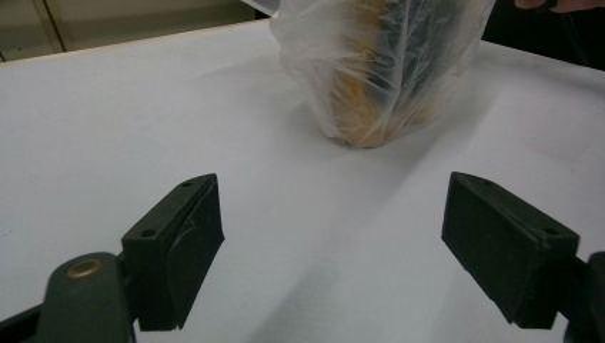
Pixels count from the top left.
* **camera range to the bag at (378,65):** 21.6 centimeters
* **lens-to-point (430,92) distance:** 27.0 centimeters
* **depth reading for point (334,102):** 24.0 centimeters
